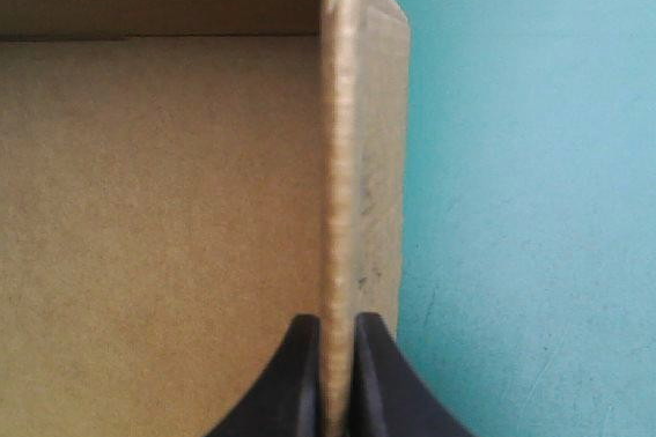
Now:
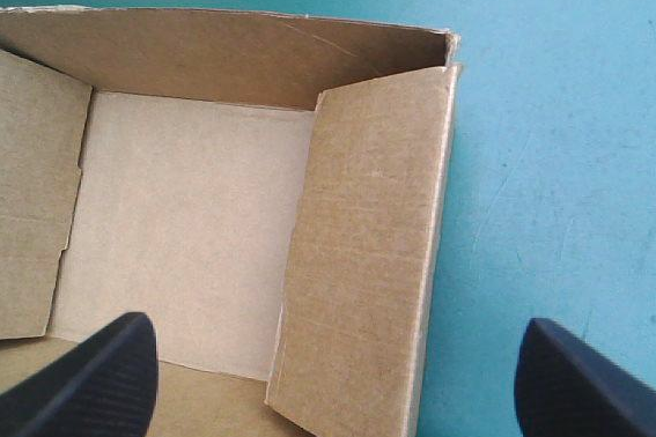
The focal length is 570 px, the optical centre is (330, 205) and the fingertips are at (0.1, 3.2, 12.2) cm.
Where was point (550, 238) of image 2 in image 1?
[590, 424]
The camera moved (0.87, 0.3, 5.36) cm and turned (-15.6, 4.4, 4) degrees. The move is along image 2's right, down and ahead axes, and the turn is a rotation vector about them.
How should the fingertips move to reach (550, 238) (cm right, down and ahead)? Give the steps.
Match in image 1: (590, 424)
Lens distortion: small, but there's too little parallax to triangulate reliably
Estimated depth: about 33.2 cm
Right of the camera = (x - centre x) * depth / focal length = (550 - 330) * 33.2 / 570 = 12.8 cm
Down from the camera = (y - centre y) * depth / focal length = (238 - 205) * 33.2 / 570 = 1.9 cm
From the fingertips = (right, down, depth) - fingertips = (12.8, 1.9, 33.2) - (0.1, 3.2, 12.2) = (12.7, -1.3, 21.0) cm
Between the fingers? no
